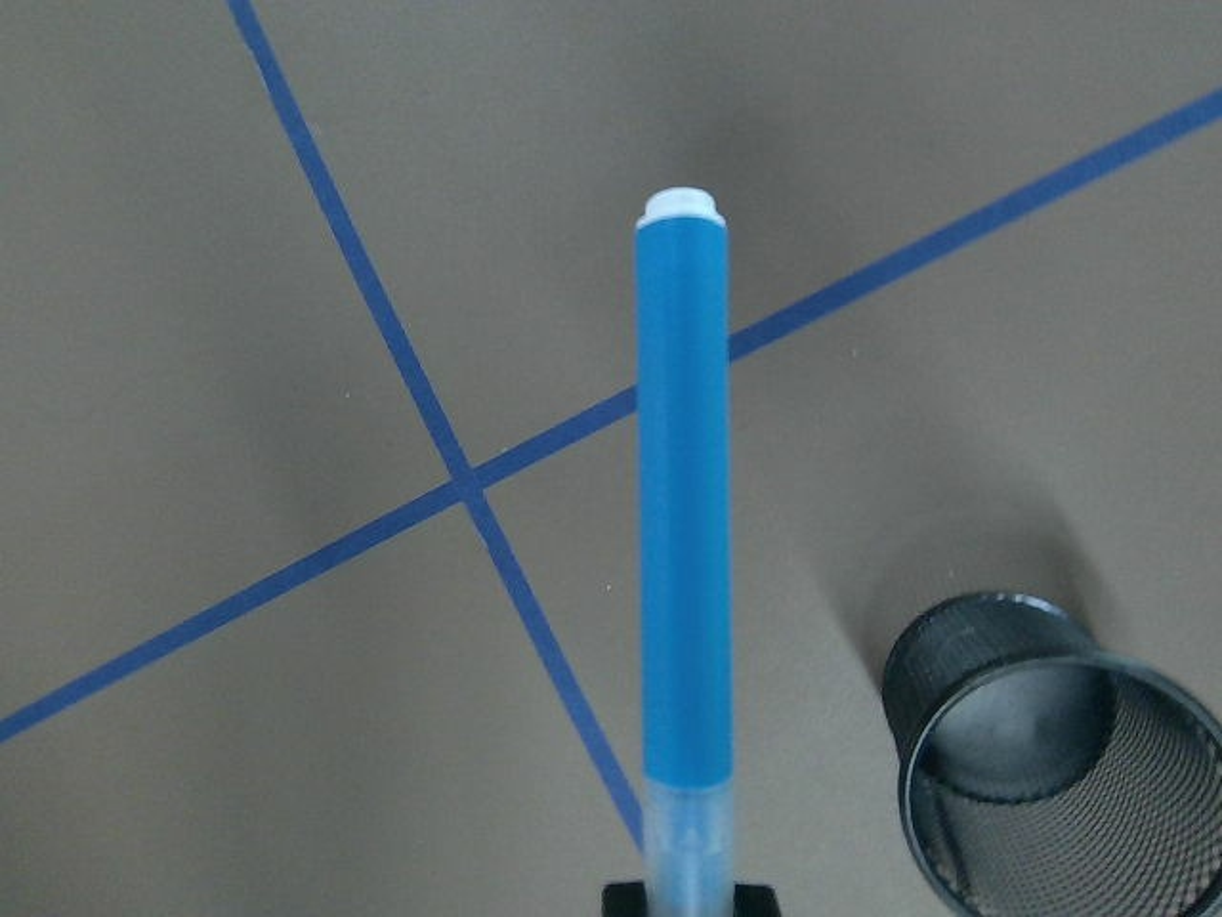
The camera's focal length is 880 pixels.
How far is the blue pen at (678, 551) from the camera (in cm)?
13.3
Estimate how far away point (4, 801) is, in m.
0.444
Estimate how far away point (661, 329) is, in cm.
13.3
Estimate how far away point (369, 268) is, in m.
0.386
